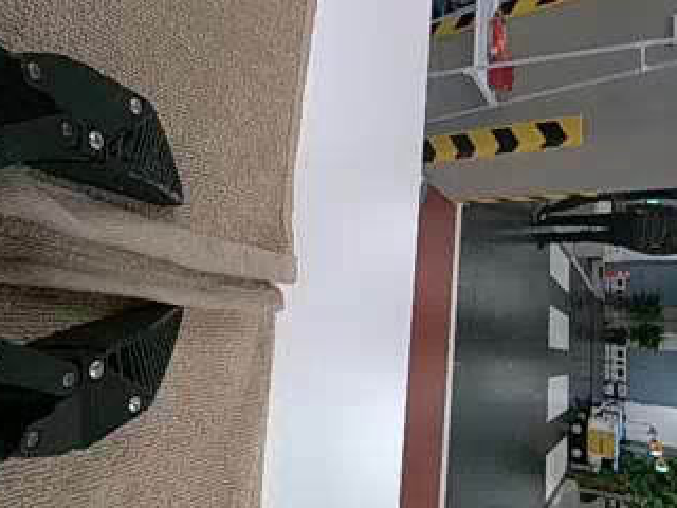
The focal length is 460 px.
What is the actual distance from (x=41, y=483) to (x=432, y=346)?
264.1 centimetres

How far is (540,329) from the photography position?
5469 mm

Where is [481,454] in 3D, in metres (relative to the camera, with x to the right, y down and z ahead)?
(1.076, 1.507, 3.446)

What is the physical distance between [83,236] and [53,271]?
0.016m

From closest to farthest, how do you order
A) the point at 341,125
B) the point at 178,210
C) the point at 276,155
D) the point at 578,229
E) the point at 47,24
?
the point at 47,24 → the point at 178,210 → the point at 276,155 → the point at 341,125 → the point at 578,229

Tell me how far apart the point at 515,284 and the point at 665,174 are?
2.398 meters

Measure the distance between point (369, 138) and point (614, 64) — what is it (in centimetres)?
188.3

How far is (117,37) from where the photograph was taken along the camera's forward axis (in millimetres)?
184

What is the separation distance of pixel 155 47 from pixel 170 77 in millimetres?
13

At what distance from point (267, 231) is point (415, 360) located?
7.674 ft

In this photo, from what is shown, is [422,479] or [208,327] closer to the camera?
[208,327]

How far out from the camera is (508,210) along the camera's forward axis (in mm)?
4220

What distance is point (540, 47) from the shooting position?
196.6 cm

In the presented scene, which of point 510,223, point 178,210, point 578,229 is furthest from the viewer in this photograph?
point 578,229

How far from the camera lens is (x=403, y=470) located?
2.342 m

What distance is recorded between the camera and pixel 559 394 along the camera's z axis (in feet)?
21.436

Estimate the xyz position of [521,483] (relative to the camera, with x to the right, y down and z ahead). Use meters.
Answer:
(1.817, 2.281, 4.530)

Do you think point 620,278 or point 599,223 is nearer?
point 599,223

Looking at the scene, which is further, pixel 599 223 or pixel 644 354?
pixel 644 354

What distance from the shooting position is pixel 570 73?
1.866m

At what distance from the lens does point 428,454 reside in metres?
2.596

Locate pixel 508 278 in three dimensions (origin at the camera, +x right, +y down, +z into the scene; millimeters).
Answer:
(1558, 222, 4192)

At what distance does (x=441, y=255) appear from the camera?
2807mm
